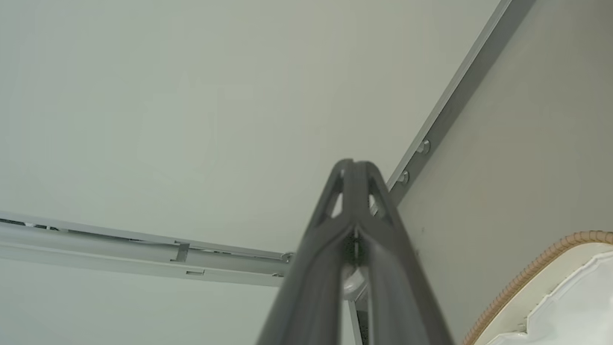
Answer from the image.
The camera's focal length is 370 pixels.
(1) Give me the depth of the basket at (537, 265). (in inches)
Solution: 14.4
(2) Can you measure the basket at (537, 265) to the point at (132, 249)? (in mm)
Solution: 770
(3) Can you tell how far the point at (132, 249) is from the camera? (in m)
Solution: 0.835
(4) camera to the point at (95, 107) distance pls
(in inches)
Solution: 26.2
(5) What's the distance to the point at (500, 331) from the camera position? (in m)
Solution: 0.423
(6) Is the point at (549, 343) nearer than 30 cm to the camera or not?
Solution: no
